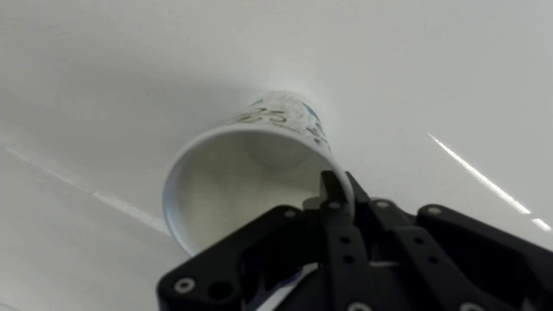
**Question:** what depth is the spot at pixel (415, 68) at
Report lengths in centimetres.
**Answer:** 22.3

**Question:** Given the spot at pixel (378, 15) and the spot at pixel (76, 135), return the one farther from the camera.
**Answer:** spot at pixel (76, 135)

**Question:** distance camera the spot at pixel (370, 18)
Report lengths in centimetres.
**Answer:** 21.0

